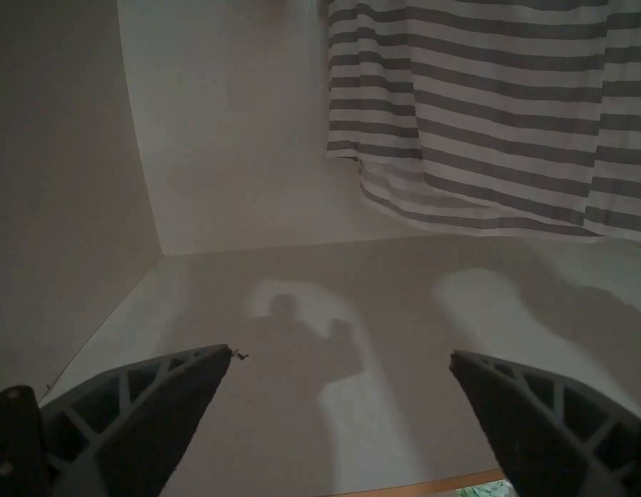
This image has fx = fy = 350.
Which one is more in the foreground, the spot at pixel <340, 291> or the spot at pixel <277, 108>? Going with the spot at pixel <340, 291>.
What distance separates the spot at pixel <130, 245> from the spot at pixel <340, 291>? ~366 mm
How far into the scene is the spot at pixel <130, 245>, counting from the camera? Close to 584 mm.
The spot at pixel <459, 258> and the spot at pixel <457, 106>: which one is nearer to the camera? Pretty sure it's the spot at pixel <457, 106>.
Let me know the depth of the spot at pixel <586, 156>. I'd estimate 323 mm.
